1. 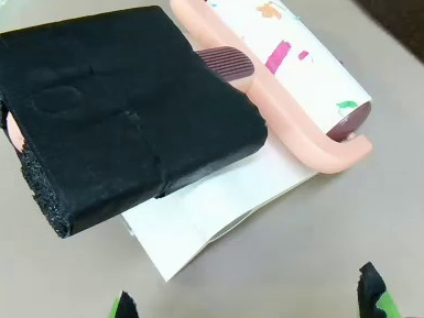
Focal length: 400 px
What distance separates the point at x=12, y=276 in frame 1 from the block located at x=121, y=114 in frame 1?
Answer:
8.0 in
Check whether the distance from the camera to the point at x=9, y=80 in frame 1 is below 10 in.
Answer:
yes
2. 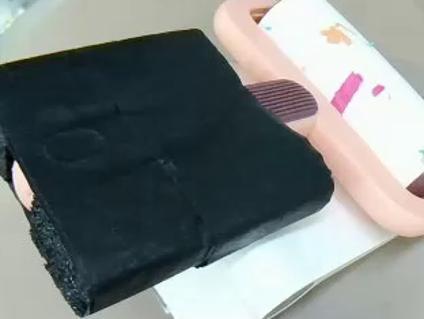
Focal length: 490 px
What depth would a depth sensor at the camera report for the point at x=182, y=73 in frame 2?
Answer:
6.3 in
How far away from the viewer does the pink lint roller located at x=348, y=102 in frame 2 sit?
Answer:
7.6 in
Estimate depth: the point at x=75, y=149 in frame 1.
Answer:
4.6 in
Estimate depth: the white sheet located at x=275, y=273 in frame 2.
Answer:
6.5 in
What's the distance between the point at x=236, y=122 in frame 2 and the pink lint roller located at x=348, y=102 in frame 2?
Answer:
2.5 in
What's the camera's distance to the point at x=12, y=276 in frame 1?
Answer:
10.3 in
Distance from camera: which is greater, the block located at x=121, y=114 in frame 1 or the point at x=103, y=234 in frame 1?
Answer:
the point at x=103, y=234 in frame 1
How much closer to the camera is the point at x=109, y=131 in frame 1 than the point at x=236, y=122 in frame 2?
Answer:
1.1 in
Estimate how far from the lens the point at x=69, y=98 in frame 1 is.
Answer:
4.9 in
